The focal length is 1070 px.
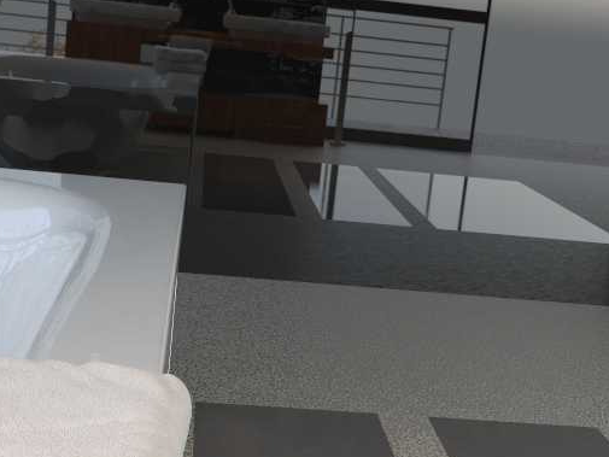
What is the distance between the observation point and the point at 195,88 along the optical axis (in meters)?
3.56

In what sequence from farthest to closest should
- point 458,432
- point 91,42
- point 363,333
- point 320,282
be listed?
1. point 320,282
2. point 91,42
3. point 363,333
4. point 458,432

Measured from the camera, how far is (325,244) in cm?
371

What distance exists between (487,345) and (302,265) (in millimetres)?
788

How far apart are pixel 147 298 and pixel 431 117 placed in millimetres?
2311

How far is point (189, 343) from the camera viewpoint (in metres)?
2.93

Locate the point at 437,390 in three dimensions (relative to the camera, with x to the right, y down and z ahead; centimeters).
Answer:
(34, 42, 276)

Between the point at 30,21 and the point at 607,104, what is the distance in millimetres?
1965

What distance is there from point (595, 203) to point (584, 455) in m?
1.52

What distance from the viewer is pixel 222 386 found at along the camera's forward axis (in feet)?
8.61

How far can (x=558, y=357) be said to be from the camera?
3.16 metres

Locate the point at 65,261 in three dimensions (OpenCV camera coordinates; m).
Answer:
(-0.41, 0.06, 1.85)

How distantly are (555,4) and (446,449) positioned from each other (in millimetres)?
1832

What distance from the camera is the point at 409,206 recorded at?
3706 mm

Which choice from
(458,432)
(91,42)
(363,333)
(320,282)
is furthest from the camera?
(320,282)

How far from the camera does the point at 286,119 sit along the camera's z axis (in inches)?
142

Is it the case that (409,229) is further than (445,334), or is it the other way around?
(409,229)

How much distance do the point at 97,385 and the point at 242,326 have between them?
2.37 meters

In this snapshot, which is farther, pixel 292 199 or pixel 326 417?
pixel 292 199

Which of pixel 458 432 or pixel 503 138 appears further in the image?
pixel 503 138

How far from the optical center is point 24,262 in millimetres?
2107

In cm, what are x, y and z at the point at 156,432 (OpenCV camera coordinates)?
(-10, 13, 71)

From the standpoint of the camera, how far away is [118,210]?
206 centimetres
